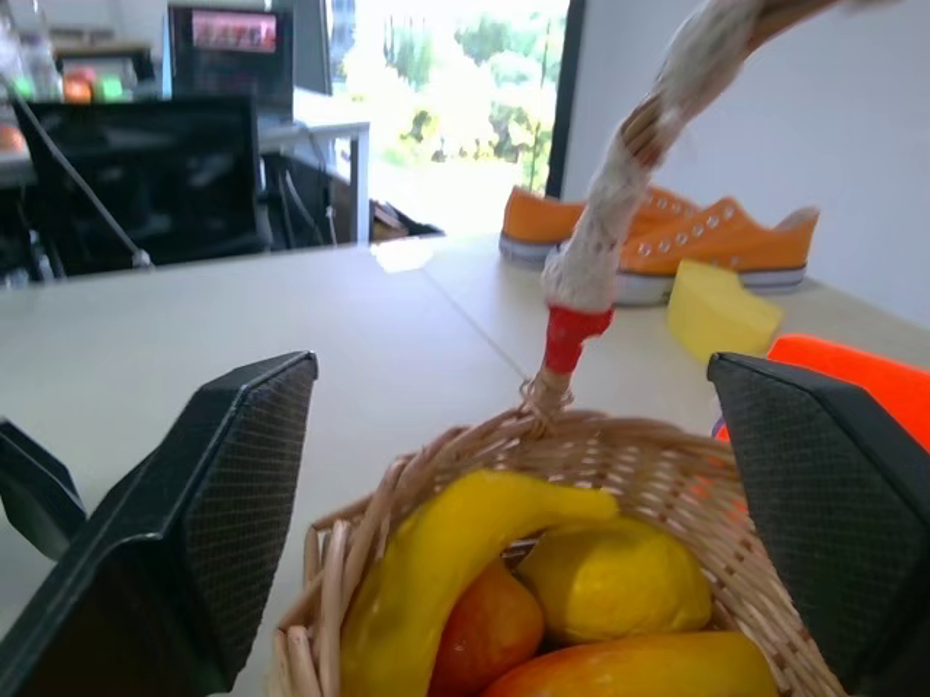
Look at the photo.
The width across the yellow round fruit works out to 0.038 meters.
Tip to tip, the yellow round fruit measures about 0.069 meters.
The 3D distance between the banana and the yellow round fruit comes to 0.067 meters.
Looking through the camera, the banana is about 0.188 meters away.
